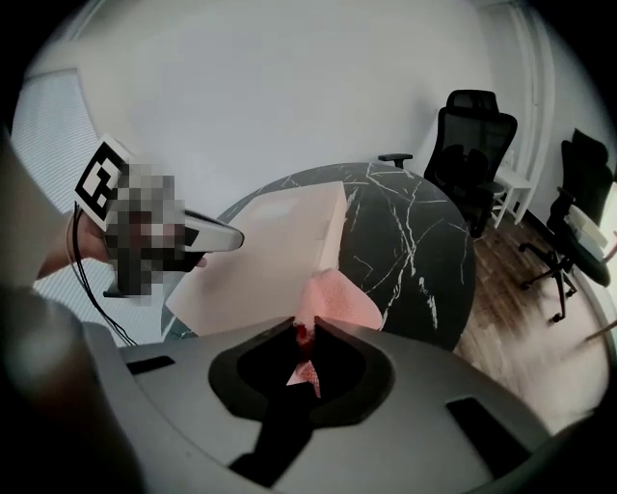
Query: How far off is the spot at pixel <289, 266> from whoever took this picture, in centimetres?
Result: Approximately 15.9 cm.
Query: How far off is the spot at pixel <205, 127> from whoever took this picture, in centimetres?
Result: Approximately 63.0 cm.
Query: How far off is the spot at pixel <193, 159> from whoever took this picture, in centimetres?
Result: Approximately 74.4 cm.
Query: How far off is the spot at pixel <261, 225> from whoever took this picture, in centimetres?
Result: Approximately 24.6 cm.
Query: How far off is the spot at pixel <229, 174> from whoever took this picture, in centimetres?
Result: Approximately 84.9 cm.
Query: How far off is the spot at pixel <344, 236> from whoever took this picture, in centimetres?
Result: Approximately 25.1 cm.
